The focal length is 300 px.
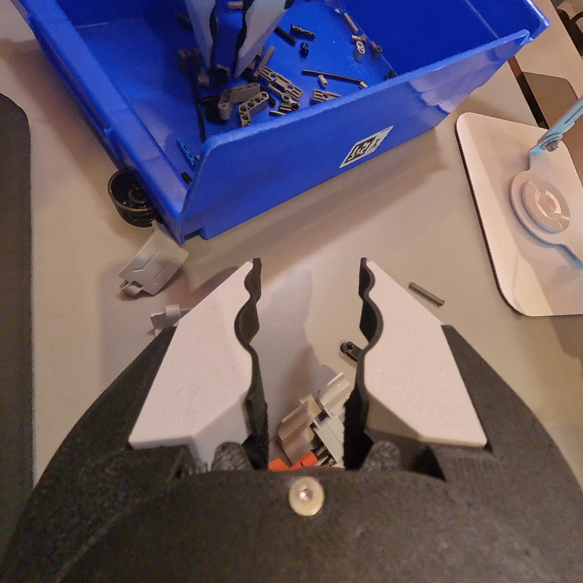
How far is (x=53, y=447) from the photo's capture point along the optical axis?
0.156 m

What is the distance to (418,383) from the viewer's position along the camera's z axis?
0.236ft

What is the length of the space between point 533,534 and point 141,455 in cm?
7.1

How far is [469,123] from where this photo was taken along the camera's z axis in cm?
30.8

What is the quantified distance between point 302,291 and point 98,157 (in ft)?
0.528

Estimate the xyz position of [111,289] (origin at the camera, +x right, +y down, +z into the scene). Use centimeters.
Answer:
(-10.4, -0.1, 18.4)

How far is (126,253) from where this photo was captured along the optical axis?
19.1 cm

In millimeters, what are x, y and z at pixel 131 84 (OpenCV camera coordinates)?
(-114, -149, 223)

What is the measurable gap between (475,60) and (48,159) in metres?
0.272

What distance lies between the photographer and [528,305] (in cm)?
25.5

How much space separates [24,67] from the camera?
210mm

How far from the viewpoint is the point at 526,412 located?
0.064 m

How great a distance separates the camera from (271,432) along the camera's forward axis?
0.594 ft

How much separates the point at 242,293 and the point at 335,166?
15.2 cm

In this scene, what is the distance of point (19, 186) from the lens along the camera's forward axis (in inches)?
6.99

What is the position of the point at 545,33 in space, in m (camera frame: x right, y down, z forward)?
(0.382, -0.384, 0.419)

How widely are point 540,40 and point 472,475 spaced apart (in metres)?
0.627
